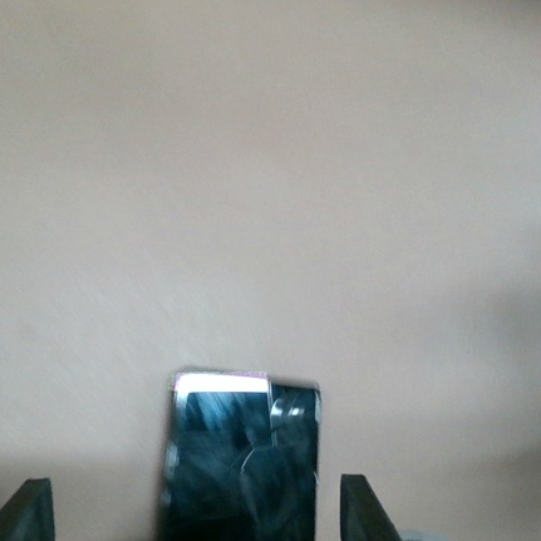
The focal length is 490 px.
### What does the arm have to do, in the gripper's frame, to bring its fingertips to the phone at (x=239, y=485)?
0.014m right, 0.027m down, 0.056m forward

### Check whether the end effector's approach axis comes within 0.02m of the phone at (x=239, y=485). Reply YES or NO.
NO

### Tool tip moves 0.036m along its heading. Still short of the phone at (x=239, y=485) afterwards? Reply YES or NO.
YES

